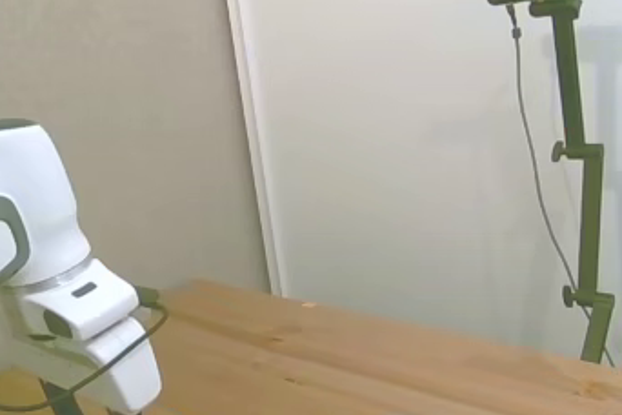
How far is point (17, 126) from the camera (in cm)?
57.4
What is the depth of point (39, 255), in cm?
58.9
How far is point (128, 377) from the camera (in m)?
0.593
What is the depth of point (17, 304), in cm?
60.2
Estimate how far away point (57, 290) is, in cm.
60.1
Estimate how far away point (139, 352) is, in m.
0.602
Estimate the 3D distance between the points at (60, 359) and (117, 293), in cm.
10.0
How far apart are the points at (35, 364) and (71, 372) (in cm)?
6.6
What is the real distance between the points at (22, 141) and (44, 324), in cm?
15.4
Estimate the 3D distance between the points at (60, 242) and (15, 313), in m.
0.073
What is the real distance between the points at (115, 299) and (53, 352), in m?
0.104
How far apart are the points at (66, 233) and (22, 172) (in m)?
0.066
